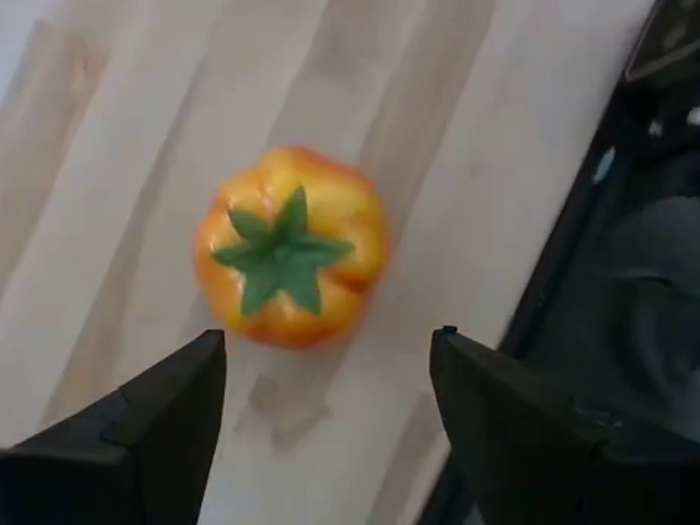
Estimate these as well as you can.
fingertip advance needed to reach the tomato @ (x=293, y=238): 0.06m
